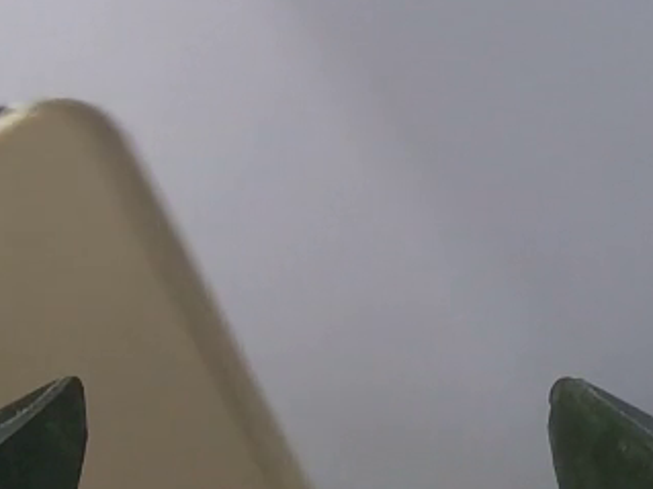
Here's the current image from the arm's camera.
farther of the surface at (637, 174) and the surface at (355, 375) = the surface at (355, 375)
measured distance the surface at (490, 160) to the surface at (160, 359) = 55.1 cm
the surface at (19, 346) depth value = 25.5 cm
